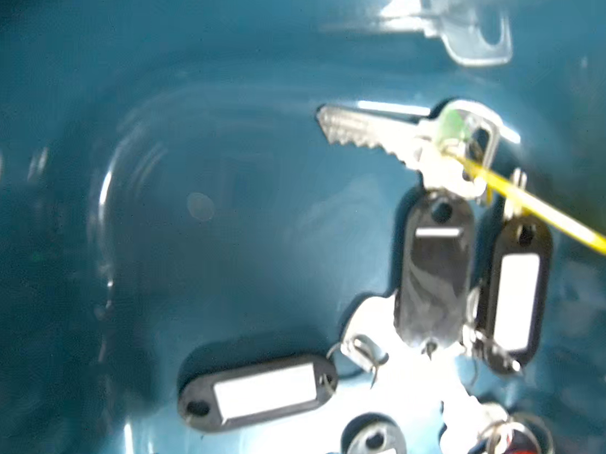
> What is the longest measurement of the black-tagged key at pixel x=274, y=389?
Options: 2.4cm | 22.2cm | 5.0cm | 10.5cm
5.0cm
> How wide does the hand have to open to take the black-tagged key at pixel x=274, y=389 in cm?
1.8cm
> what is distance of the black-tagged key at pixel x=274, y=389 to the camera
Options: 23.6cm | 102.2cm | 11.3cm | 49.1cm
11.3cm
